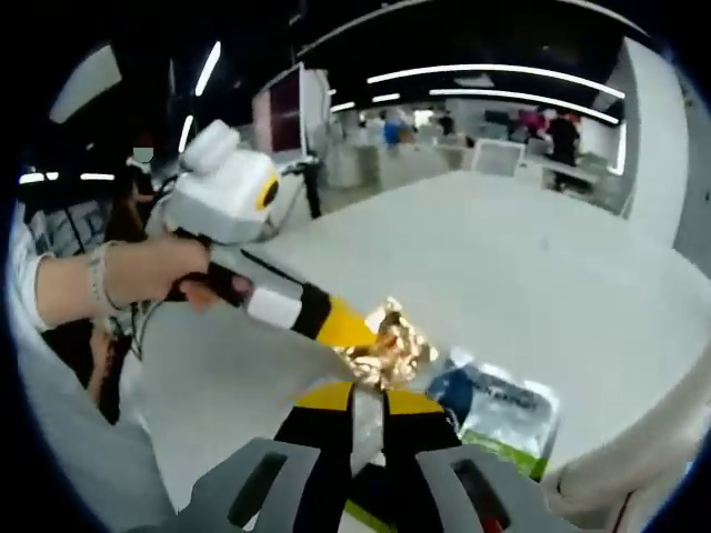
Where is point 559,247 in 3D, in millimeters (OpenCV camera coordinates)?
(349, -55, 329)

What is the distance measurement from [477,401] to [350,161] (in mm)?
3722

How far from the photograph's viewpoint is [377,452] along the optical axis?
5.11 inches

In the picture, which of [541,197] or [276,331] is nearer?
[276,331]

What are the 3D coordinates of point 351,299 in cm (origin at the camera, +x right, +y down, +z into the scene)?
(-2.1, 2.6, 27.3)

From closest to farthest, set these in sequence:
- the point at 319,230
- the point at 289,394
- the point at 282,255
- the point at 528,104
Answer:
the point at 289,394
the point at 282,255
the point at 319,230
the point at 528,104

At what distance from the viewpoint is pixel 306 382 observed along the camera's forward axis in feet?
0.602

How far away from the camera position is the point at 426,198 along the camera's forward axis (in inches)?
22.84

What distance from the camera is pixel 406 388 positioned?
0.174m

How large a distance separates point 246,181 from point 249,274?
0.189 ft

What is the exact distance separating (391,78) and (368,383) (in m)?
4.746

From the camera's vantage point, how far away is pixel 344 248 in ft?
1.250

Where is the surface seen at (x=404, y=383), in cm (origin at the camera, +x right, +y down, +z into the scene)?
(2.9, 8.7, 17.7)

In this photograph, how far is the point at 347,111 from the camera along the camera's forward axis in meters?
3.612

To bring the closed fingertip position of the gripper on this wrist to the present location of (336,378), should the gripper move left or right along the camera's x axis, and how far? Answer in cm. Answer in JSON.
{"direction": "left", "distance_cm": 4.0}

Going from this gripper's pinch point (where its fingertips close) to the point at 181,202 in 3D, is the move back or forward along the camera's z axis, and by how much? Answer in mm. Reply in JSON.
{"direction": "back", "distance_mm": 20}

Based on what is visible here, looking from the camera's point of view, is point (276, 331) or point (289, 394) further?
point (276, 331)

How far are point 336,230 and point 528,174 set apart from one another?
2.130 m

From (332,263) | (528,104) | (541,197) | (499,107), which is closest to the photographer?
(332,263)

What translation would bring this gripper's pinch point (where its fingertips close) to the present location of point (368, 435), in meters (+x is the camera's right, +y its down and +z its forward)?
(-0.012, 0.059, 0.014)

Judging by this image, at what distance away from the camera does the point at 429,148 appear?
2299 millimetres

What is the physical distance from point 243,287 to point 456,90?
4.392 metres

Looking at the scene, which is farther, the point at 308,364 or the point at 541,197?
the point at 541,197

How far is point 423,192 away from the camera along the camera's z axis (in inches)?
24.58

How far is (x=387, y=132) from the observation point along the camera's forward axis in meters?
2.600

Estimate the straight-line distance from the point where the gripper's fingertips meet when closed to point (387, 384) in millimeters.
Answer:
55
